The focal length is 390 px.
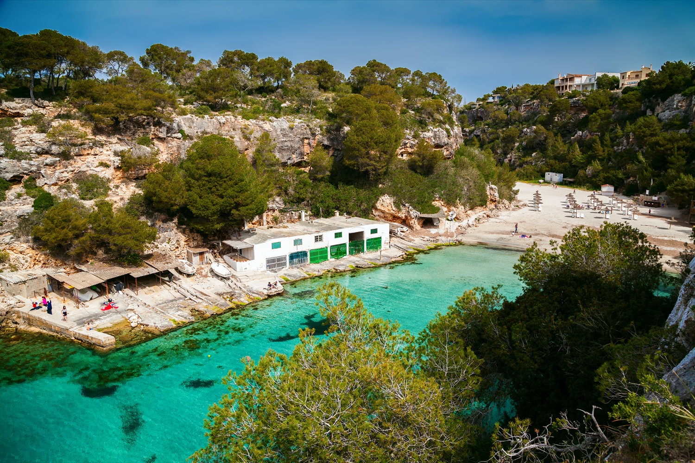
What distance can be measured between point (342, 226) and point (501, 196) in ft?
103

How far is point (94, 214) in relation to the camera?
26141mm

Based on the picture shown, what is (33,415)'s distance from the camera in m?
15.1

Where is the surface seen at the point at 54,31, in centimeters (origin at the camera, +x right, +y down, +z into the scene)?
(-2664, -1818, 3547)

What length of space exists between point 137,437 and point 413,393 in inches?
439

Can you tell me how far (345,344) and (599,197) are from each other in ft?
197

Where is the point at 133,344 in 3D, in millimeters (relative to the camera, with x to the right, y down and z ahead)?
(-11082, 5871, 20219)

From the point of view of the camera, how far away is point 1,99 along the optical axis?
32438 mm

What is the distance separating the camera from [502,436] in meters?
9.40

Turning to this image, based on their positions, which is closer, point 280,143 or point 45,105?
point 45,105

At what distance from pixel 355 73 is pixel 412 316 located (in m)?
48.7

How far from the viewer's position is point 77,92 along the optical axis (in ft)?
116

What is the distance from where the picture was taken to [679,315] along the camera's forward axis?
9.59 m

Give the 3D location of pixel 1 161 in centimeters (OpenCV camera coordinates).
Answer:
(-2501, -504, 2817)

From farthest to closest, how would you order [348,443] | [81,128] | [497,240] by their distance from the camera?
[497,240]
[81,128]
[348,443]

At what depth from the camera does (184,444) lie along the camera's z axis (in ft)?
45.3

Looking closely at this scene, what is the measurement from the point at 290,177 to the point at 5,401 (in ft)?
102

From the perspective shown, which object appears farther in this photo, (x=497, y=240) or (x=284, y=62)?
(x=284, y=62)

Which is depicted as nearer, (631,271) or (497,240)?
(631,271)

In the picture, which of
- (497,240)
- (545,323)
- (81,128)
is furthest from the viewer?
(497,240)

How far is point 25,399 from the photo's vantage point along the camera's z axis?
15977 millimetres

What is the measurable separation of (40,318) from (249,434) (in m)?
19.4

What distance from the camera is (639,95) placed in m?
64.9
